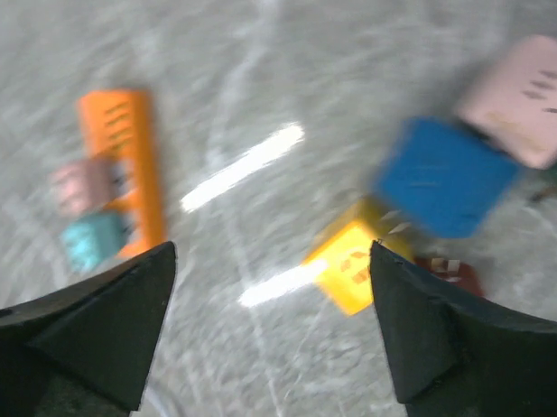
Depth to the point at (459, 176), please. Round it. 22cm
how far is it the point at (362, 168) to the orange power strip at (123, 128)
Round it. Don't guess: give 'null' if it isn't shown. 21cm
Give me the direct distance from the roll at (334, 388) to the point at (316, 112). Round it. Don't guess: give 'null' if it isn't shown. null
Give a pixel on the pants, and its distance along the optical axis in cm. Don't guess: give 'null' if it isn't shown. null
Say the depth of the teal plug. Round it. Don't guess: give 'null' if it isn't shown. 31cm
